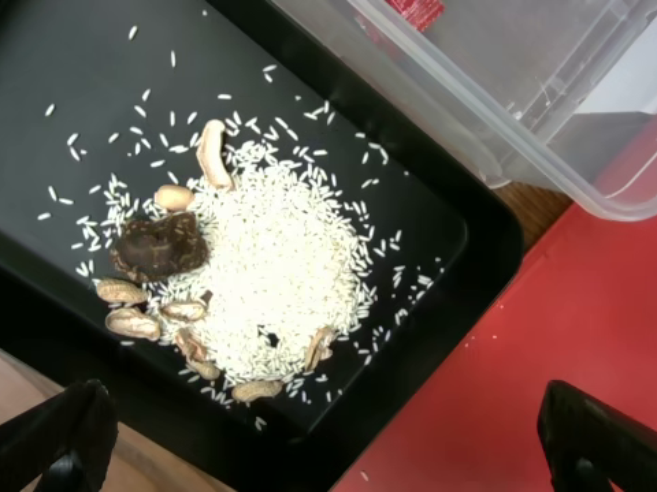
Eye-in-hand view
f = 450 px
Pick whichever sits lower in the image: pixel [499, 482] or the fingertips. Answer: Pixel [499, 482].
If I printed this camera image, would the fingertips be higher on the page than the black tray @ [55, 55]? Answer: No.
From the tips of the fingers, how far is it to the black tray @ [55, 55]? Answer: 0.206 m.
